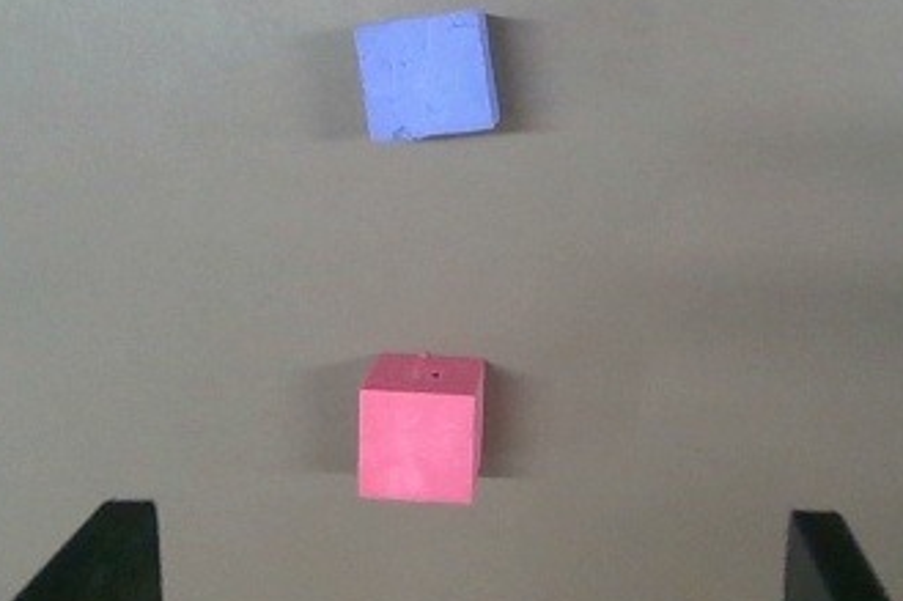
If I'm the end effector, what's the offset to the purple-blue cube at pixel (426,67) from my fingertips?
=> Move the gripper 5 centimetres left, 8 centimetres up and 37 centimetres forward.
Forward distance along the approach axis, fingertips to the pinkish-red cube at pixel (418,456)?
=> Close to 38 centimetres.
left shift needed to align gripper with the pinkish-red cube at pixel (418,456)? Answer yes or no.
=> yes
